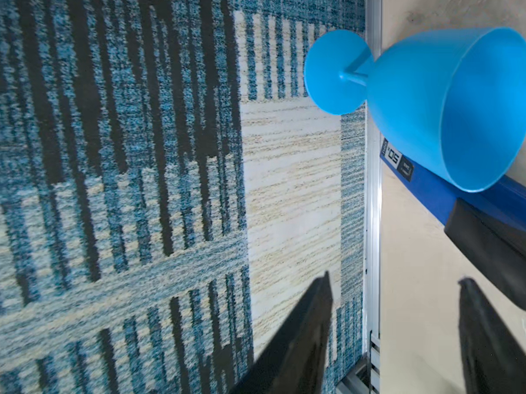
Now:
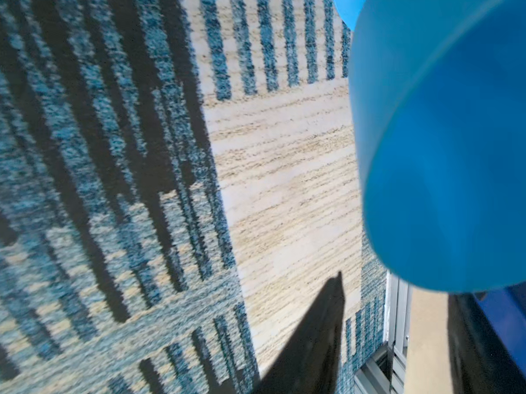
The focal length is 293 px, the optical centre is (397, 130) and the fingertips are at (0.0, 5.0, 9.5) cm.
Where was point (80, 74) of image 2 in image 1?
[180, 73]
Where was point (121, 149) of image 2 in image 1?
[191, 122]
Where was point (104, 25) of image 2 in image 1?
[197, 48]
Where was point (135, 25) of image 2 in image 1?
[211, 50]
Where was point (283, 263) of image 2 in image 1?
[280, 237]
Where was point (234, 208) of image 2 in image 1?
[250, 179]
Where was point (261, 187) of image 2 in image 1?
[269, 166]
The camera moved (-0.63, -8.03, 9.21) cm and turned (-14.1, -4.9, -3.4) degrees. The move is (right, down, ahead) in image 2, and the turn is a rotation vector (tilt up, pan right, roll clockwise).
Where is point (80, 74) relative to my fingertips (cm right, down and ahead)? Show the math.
In image 1: (180, 73)
Lens distortion: small
With the camera's turn undone = (180, 73) rotated by (14.1, 4.9, 3.4) degrees = (206, -14)
Parallax in x = 206 - 80 = 126 px
Pixels from centre = 206 - 397 = -191 px
Depth = (focal length * move right - pixels from centre * move ahead) / parallax = (293 * (-0.63) - (-191) * 9.21) / 126 = (-184.59 - (-1759.11)) / 126 = 1574.52 / 126 = 12.5 cm
Right of the camera: about -13.6 cm
Down from the camera: about -2.2 cm
From the fingertips = (right, down, depth) - fingertips = (-13.6, -2.2, 12.5) - (0.0, 5.0, 9.5) = (-13.6, -7.2, 3.0) cm
Between the fingers? no
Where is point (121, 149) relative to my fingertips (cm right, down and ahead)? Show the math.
In image 1: (191, 122)
Lens distortion: small
With the camera's turn undone = (191, 122) rotated by (14.1, 4.9, 3.4) degrees = (222, 39)
Parallax in y = 39 - 149 = -110 px
Pixels from centre = 39 - 130 = -91 px
Depth = (focal length * move down - pixels from centre * move ahead) / parallax = (293 * (-8.03) - (-91) * 9.21) / (-110) = (-2352.79 - (-838.11)) / (-110) = -1514.68 / (-110) = 13.8 cm
Right of the camera = (x - centre x) * depth / focal length = (121 - 397) * 13.8 / 293 = -13.0 cm
Down from the camera = (y - centre y) * depth / focal length = (149 - 130) * 13.8 / 293 = 0.9 cm
From the fingertips = (right, down, depth) - fingertips = (-13.0, 0.9, 13.8) - (0.0, 5.0, 9.5) = (-13.0, -4.1, 4.3) cm
Between the fingers? no
